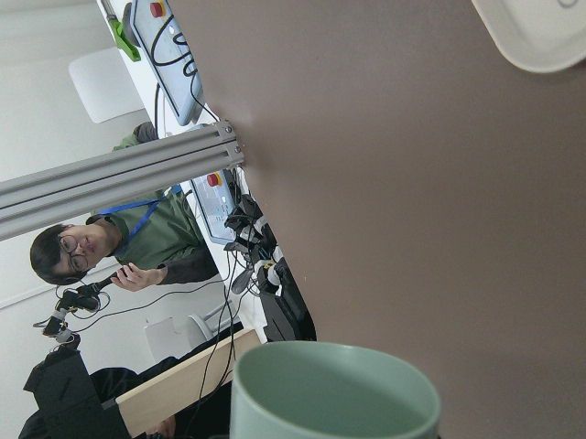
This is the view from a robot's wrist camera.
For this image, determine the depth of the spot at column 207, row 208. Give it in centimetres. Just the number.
111.3
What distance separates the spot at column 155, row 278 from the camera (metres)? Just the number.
1.373
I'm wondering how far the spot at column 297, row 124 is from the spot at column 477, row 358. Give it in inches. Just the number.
12.4
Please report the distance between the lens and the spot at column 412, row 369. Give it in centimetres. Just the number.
17.3
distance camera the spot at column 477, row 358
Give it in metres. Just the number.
0.398
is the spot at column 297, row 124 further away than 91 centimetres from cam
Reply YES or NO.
NO
